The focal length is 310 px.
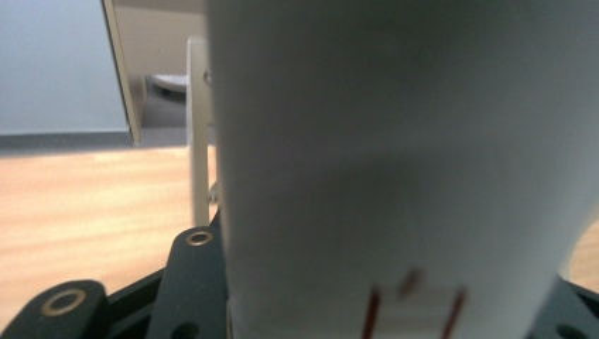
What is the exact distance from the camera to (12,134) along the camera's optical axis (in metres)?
1.207

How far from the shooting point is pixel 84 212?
0.910ft

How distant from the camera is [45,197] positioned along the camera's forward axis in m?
0.287

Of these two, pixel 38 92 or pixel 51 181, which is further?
pixel 38 92

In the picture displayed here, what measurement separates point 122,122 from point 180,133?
246mm

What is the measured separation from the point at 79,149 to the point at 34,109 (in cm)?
20.2

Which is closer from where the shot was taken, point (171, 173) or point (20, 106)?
point (171, 173)

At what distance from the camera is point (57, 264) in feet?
0.763

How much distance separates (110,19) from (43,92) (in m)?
0.386

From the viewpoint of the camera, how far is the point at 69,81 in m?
1.135

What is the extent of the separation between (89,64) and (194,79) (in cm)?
122.0

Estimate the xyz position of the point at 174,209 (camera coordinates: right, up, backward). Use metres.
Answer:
(-0.121, -0.039, -0.296)

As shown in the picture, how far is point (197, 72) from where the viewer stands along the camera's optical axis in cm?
18.6

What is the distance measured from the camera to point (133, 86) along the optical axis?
1.360 meters

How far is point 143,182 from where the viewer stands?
321 mm

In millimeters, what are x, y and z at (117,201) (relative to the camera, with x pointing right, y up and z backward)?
(-176, -30, -295)

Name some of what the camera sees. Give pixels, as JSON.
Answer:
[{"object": "blurred white book", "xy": [394, 154]}]
